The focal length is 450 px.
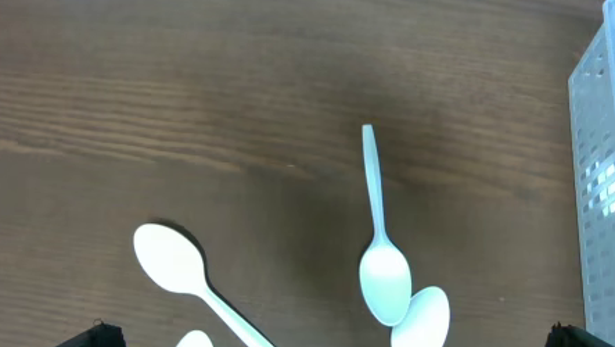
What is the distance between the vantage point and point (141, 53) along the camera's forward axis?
1.422ft

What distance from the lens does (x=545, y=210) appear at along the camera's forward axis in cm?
34.8

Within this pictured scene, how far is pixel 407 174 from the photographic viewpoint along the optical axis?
0.37 m

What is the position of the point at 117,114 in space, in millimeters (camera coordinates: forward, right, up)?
(406, -167, 51)

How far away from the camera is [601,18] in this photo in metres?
0.42

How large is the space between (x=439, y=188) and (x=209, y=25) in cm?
26.6

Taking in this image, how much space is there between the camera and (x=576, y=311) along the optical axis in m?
0.31

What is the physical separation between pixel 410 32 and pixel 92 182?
0.31m

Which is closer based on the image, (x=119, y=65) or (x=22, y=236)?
(x=22, y=236)

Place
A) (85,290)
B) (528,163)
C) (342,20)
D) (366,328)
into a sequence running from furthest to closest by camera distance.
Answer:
(342,20), (528,163), (85,290), (366,328)

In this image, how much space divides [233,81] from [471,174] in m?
0.22

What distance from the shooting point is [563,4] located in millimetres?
432

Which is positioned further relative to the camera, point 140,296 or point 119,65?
point 119,65

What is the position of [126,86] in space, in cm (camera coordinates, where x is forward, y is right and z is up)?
(41.9, -16.3, 7.8)

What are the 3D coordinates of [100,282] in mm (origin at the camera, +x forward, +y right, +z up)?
(344, -156, -82)

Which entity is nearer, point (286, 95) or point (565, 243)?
point (565, 243)

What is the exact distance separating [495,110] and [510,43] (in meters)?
0.08

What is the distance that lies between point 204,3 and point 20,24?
0.18 meters

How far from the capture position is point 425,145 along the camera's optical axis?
377 millimetres

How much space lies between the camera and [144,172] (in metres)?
0.38

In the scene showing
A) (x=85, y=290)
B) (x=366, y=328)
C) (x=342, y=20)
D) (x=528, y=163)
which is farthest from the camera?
(x=342, y=20)

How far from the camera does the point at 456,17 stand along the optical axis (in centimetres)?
43.3

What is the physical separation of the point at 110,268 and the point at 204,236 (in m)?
0.07
